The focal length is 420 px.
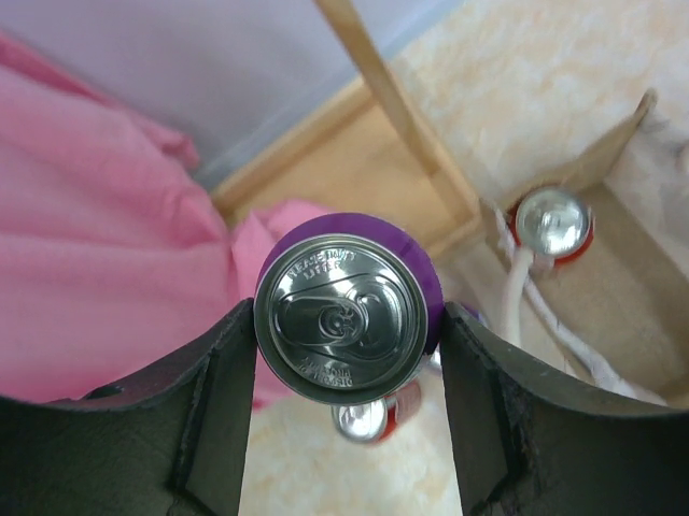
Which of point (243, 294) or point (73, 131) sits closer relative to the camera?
point (73, 131)

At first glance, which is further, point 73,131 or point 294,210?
point 294,210

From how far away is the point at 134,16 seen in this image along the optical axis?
1.282ft

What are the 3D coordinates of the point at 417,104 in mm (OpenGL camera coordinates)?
(83, 190, -516)

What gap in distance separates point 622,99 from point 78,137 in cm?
53.2

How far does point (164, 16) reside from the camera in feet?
1.322

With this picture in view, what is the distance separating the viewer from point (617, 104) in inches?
16.94

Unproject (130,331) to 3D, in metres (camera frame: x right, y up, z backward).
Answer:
(-0.177, -0.059, -0.337)

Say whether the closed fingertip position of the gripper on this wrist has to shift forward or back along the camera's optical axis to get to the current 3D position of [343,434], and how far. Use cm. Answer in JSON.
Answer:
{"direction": "forward", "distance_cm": 21.8}

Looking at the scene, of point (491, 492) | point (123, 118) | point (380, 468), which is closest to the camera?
point (491, 492)

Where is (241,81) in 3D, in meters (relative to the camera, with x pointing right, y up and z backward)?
(-0.132, 0.217, -0.510)

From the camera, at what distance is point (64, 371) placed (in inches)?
10.61

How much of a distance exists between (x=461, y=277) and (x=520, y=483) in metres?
0.398

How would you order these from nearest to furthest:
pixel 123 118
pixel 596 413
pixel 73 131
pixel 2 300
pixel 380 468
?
pixel 596 413 → pixel 2 300 → pixel 73 131 → pixel 123 118 → pixel 380 468

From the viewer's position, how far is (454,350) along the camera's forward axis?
0.120 meters

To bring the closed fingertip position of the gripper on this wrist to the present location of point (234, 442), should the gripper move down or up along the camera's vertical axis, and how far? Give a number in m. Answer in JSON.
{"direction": "down", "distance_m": 0.028}

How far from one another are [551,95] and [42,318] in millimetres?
512

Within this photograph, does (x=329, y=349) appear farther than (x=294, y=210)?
No

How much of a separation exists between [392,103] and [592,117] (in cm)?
24.8

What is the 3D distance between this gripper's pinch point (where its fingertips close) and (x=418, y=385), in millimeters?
339

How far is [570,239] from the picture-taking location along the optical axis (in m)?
0.323

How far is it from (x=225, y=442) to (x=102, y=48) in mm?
443

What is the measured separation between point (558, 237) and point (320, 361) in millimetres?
264

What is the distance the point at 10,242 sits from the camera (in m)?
0.289

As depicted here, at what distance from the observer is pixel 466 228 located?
0.415 metres

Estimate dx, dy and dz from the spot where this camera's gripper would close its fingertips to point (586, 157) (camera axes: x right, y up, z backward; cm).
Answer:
(17.3, 9.4, -15.7)

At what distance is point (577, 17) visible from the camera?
45.9 cm
